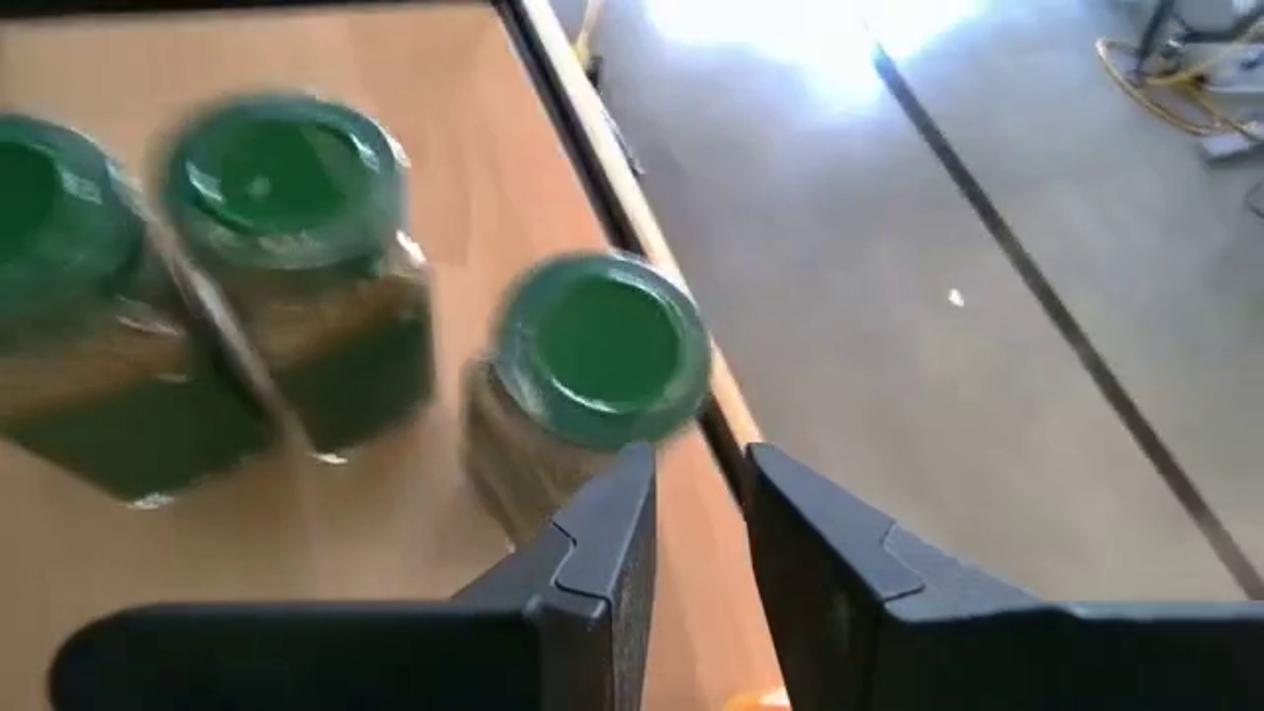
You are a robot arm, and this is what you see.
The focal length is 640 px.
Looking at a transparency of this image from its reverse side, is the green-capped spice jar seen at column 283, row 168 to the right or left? Right
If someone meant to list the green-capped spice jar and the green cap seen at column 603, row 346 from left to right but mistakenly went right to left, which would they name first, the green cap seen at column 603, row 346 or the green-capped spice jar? The green cap
